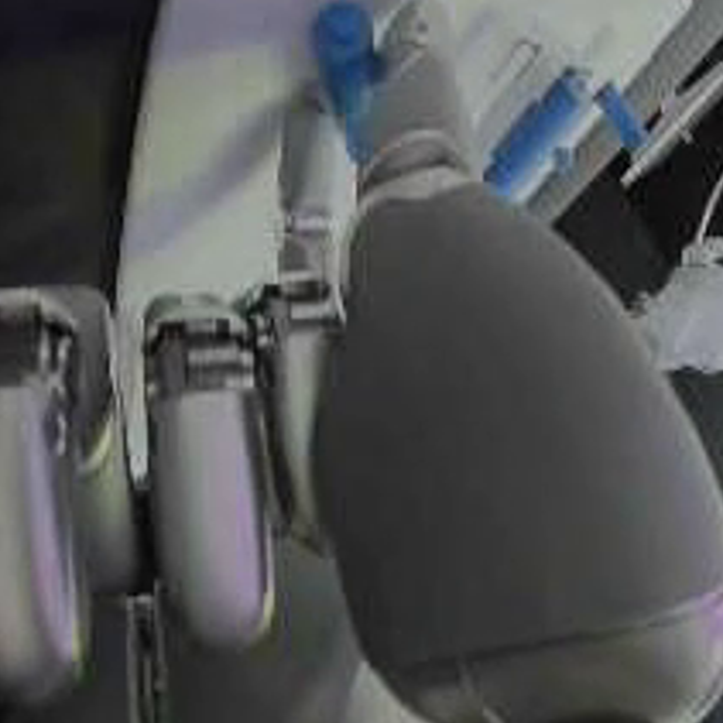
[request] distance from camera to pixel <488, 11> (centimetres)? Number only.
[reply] 13.1
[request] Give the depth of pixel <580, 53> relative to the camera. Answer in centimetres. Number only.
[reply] 20.1
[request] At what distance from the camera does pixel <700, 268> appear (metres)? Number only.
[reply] 0.386
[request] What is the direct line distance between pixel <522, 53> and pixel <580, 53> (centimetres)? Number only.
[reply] 9.6
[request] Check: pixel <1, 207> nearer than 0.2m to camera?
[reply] yes
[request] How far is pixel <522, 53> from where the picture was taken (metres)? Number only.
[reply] 0.138
